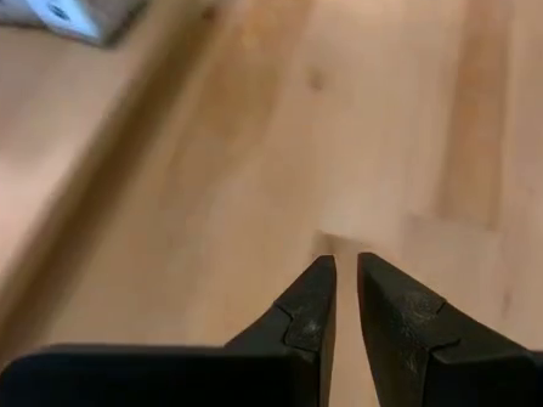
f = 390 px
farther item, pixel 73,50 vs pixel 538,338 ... Pixel 73,50
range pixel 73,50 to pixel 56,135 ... 5 centimetres
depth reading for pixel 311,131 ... 23 centimetres
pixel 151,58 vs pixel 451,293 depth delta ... 4 centimetres
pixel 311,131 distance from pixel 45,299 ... 16 centimetres
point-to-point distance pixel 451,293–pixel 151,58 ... 19 centimetres
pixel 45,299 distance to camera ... 20 centimetres
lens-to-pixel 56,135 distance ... 19 centimetres
